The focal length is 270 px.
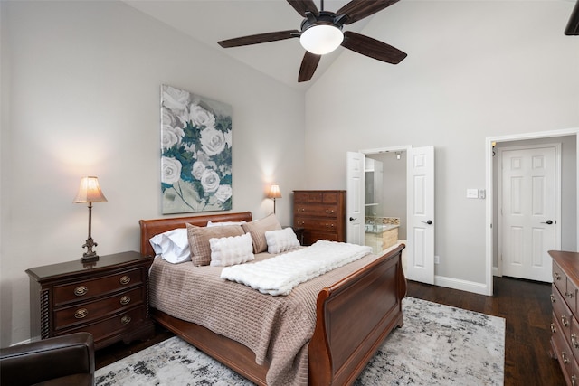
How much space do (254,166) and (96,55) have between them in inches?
93.0

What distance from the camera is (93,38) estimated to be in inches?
103

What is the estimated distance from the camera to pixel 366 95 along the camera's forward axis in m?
4.69

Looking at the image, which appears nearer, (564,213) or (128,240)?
(128,240)

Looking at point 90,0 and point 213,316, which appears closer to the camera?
point 213,316

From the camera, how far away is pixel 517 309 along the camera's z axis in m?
3.19

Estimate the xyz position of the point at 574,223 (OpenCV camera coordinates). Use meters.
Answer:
(3.96, 0.43, 3.80)

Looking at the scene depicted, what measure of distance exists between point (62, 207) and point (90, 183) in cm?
37

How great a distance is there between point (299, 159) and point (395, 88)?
6.79ft

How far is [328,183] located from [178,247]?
3.15m

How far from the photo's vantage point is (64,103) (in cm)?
245

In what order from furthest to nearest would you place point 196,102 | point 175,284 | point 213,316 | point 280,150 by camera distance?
point 280,150 > point 196,102 > point 175,284 > point 213,316

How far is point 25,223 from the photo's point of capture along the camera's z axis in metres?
2.25

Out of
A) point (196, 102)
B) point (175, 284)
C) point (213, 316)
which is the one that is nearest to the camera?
point (213, 316)

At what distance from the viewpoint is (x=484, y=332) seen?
8.73 ft

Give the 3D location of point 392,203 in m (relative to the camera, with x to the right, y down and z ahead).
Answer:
(2.80, 0.30, 7.45)

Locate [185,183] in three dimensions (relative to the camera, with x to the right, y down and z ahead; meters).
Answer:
(-1.27, -0.12, 3.36)

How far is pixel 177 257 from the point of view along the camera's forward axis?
2.74 metres

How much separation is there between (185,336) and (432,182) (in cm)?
368

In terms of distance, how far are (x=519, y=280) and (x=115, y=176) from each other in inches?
225

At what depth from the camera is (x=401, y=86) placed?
170 inches

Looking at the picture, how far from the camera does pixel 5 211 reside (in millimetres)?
2148
